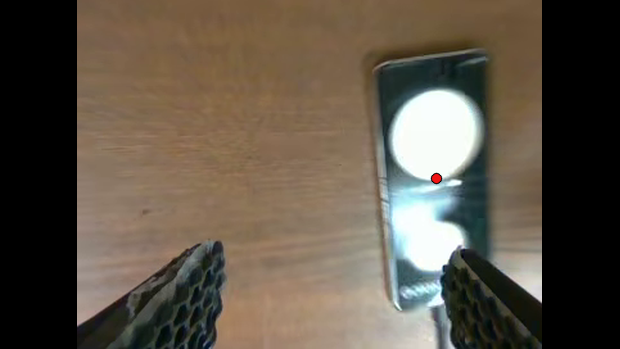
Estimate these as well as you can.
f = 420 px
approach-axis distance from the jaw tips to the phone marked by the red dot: 142 mm
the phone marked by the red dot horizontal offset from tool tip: right by 57 mm
